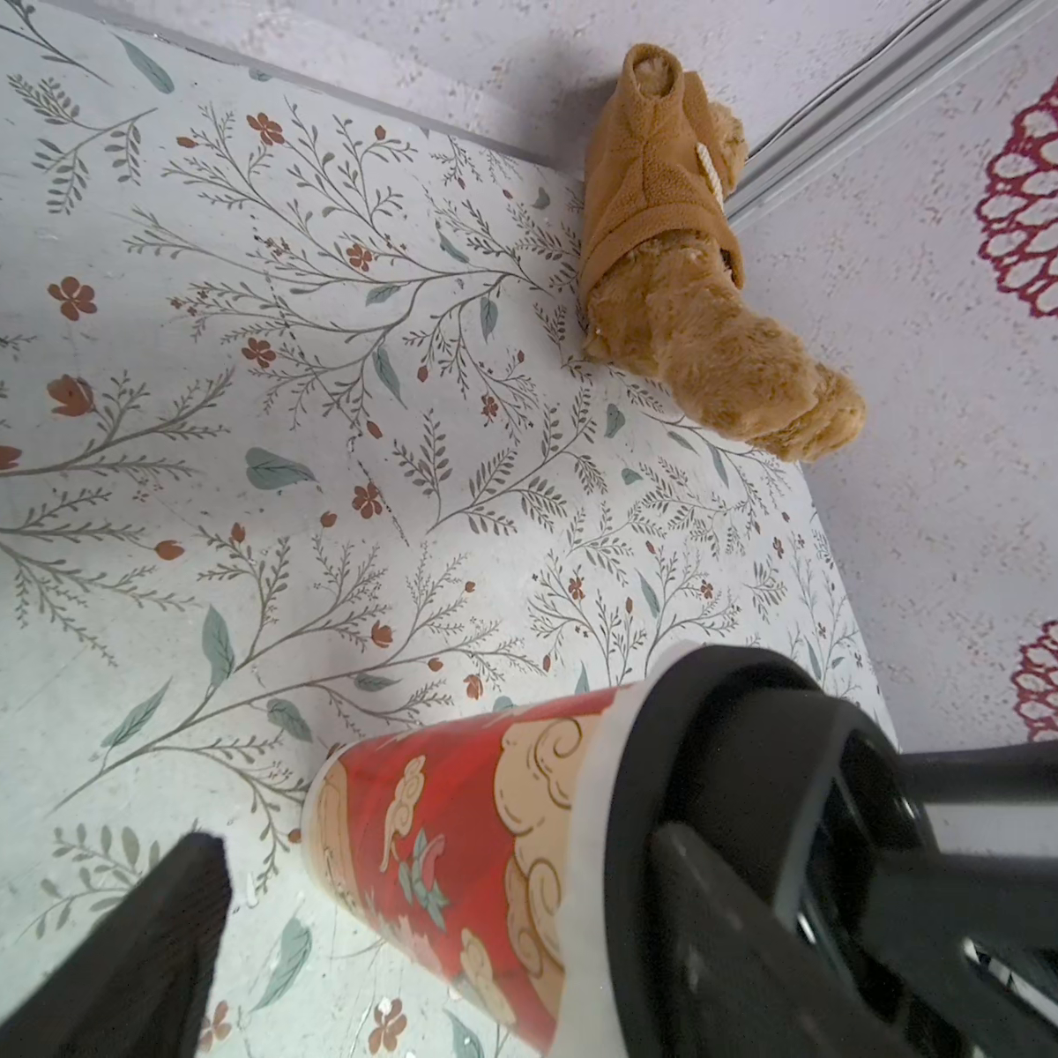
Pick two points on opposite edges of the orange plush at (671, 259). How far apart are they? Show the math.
Real size ~ 24.9 cm
Edges: (605, 108), (754, 445)
Size in pixels = sqrt((754 - 605)**2 + (445 - 108)**2) = 368 px
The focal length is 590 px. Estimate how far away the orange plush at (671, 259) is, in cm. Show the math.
Distance from the camera = focal length * real size / size in pixels = 590 * 24.9 / 368 = 39.9 cm
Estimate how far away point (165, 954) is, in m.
0.07
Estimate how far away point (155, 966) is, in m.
0.07
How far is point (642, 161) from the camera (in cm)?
39.3
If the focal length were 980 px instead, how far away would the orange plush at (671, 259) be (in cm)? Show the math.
Distance from the camera = focal length * real size / size in pixels = 980 * 24.9 / 368 = 66.3 cm
